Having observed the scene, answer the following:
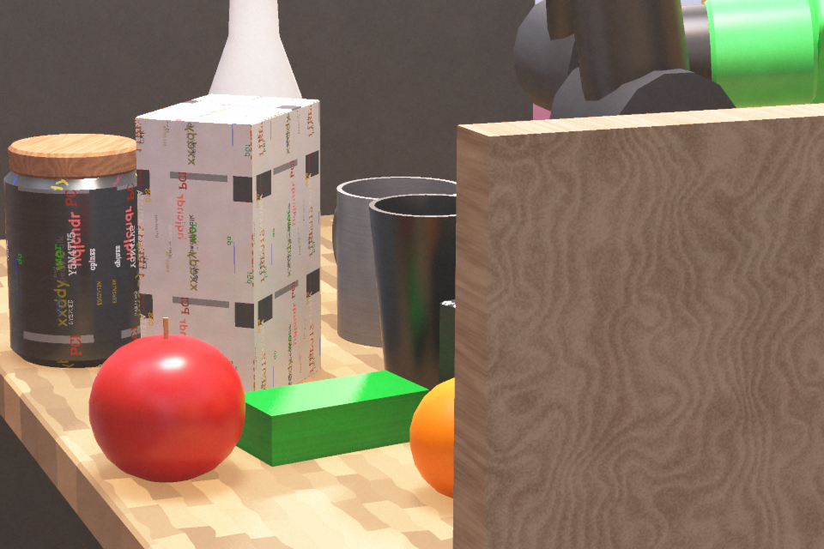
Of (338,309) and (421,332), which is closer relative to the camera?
(421,332)

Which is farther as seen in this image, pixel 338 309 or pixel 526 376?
pixel 338 309

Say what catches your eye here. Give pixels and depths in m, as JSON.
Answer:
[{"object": "block", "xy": [329, 417], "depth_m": 1.036}, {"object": "box", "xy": [233, 231], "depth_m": 1.095}]

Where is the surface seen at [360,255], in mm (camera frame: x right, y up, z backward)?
(-31, 12, -1243)

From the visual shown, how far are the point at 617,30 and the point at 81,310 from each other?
1.148 ft

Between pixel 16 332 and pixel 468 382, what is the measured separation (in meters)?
0.707

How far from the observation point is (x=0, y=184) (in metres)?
1.541

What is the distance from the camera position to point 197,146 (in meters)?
1.091

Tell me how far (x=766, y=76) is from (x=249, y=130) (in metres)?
0.395

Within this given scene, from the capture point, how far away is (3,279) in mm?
1423

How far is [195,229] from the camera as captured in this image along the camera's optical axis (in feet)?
3.616

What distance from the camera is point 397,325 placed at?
1129 millimetres

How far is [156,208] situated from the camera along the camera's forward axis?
1.107 meters

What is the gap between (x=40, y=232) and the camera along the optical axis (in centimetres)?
117.9

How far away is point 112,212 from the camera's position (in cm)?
118.3

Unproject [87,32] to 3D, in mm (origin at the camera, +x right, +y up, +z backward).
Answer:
(-242, 181, -1542)

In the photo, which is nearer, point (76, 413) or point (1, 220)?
point (76, 413)

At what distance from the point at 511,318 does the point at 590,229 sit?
1.23 inches
